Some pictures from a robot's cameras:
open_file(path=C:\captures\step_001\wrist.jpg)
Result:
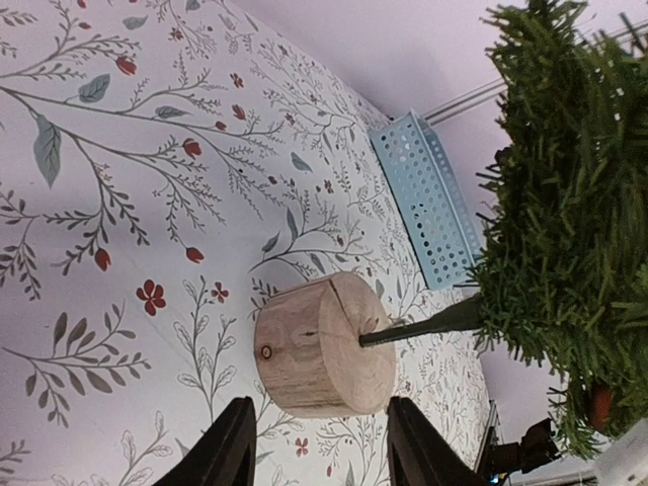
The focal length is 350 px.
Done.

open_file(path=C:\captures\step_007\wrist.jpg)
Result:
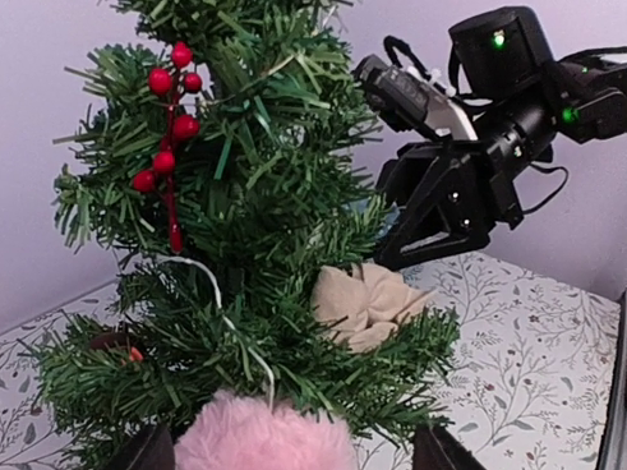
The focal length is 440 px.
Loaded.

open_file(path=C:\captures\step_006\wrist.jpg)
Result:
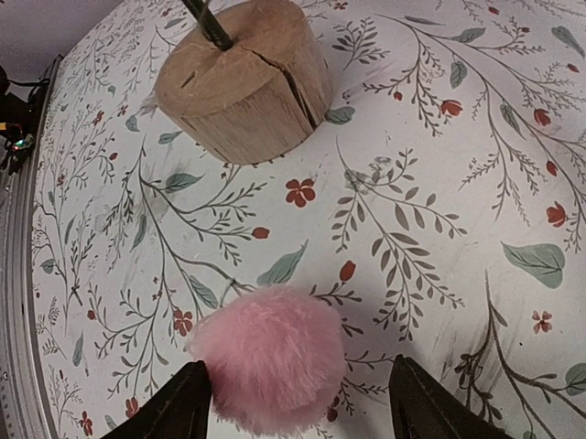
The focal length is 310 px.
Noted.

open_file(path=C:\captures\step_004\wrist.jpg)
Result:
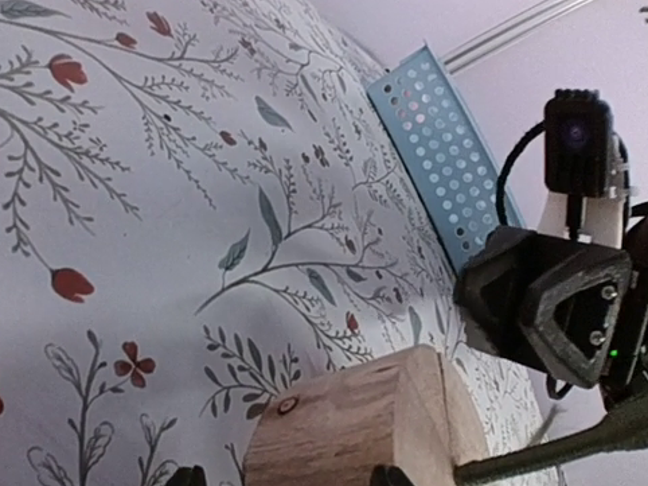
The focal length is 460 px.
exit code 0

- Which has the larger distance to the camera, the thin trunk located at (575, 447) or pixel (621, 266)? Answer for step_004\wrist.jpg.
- Pixel (621, 266) is farther.
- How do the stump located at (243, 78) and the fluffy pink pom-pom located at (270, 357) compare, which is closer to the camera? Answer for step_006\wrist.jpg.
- The fluffy pink pom-pom is closest.
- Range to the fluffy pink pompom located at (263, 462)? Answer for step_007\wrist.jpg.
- Its depth is about 12.2 centimeters.
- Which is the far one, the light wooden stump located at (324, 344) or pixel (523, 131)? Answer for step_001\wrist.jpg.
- The light wooden stump located at (324, 344).
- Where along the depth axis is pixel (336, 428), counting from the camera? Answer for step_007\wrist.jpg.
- 13.8 centimeters.
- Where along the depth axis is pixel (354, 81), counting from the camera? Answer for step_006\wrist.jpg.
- 17.1 centimeters, roughly.
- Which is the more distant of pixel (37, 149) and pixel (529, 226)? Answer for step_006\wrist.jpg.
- Farther: pixel (37, 149)
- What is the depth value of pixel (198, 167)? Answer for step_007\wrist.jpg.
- It's roughly 16.2 centimeters from the lens.
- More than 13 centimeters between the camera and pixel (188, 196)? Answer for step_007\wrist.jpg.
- Yep.
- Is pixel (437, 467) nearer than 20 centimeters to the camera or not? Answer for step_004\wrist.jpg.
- Yep.
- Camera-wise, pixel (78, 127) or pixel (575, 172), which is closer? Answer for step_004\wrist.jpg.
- Pixel (78, 127) is closer.
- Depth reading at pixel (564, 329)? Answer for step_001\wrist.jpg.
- About 11.3 centimeters.
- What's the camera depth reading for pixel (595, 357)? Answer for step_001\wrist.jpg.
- Estimated at 10.0 centimeters.
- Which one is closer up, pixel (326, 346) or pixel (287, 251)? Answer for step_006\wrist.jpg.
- Pretty sure it's pixel (326, 346).
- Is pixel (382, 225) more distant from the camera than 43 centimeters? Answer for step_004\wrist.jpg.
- Nope.
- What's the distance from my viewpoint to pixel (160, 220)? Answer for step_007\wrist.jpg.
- 17.7 centimeters from the camera.
